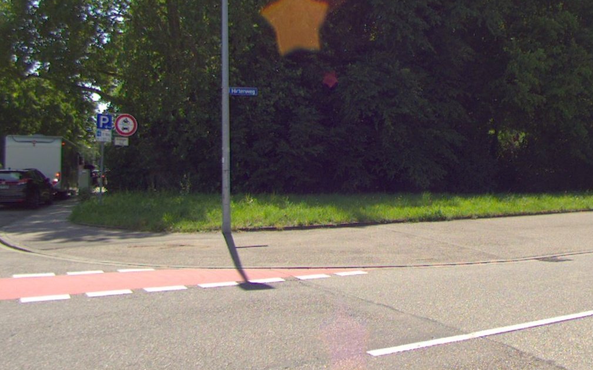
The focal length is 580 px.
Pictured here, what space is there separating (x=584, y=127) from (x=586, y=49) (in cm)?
456

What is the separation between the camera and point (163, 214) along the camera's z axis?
14317mm

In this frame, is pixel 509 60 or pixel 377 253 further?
pixel 509 60

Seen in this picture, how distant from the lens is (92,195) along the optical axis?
18055 mm

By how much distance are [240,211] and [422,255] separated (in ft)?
16.8

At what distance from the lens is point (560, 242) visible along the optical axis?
1138cm

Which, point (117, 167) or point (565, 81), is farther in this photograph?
point (117, 167)

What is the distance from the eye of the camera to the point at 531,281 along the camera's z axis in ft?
24.3

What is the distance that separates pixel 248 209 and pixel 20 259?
5.31 metres

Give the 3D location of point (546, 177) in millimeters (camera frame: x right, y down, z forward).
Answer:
(14163, -425, 31779)

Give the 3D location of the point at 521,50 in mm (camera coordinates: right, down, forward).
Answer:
(11024, -6344, 27329)

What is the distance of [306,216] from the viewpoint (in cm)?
1328

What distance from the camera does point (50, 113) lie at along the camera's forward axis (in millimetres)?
68856

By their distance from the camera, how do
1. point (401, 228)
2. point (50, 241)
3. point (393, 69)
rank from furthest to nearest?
point (393, 69), point (401, 228), point (50, 241)

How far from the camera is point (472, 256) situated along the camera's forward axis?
32.2 feet

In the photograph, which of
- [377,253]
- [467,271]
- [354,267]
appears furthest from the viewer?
[377,253]

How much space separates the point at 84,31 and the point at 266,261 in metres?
25.8

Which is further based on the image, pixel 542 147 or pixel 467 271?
pixel 542 147

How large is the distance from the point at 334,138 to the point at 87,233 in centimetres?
1510

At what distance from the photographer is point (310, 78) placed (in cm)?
2604

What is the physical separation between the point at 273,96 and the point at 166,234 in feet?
45.7

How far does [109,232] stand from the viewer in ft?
41.0

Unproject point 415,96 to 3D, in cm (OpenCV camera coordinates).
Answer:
(517, -371, 2467)
